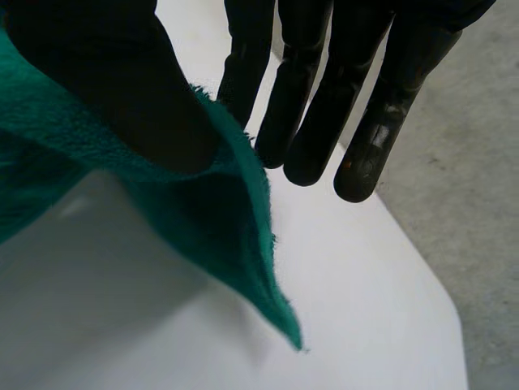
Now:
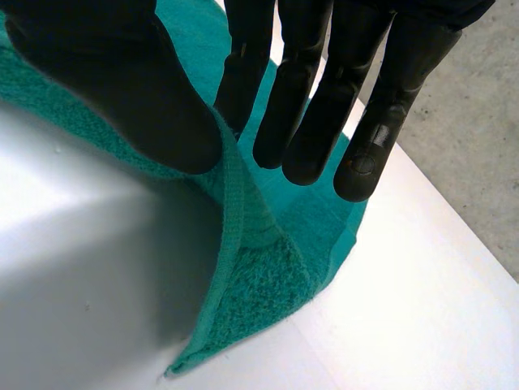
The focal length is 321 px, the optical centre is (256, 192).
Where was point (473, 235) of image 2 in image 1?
[387, 214]
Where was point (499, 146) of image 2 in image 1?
[418, 117]
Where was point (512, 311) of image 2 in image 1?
[415, 296]
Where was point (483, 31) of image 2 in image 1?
out of view
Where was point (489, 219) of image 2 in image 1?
[405, 198]
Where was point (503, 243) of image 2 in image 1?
[417, 223]
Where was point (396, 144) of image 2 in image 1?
hidden
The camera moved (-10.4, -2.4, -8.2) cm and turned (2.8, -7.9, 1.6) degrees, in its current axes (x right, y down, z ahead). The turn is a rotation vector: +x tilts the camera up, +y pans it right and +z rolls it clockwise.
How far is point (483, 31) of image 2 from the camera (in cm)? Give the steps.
In image 1: out of view, so can't triangulate
Depth ≈ 53.7 cm
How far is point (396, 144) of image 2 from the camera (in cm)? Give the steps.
In image 1: hidden, so can't triangulate
Depth ≈ 64.7 cm
